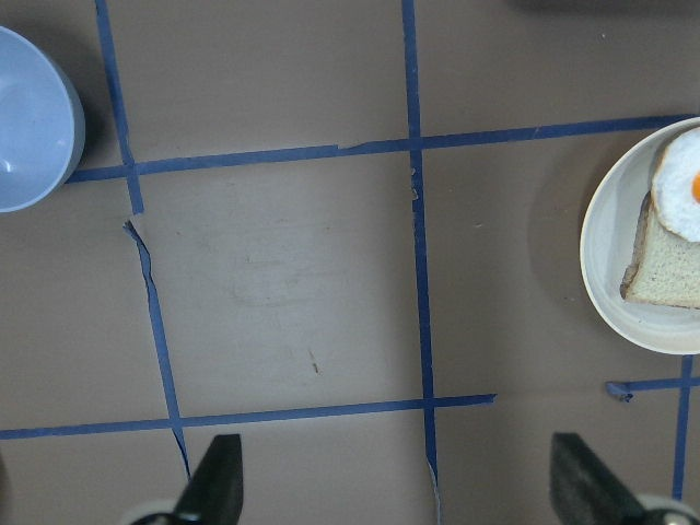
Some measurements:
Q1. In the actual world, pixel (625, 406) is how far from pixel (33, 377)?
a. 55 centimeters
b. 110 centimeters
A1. a.

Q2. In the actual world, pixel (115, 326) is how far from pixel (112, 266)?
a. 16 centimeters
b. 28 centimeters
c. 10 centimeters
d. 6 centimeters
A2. d.

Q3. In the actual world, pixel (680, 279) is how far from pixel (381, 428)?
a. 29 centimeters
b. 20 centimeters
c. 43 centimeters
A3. a.

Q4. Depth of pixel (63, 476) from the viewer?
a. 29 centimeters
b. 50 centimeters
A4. b.

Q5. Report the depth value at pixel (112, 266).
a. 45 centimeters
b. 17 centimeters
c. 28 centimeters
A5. a.

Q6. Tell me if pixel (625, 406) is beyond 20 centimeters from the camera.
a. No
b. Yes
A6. b.

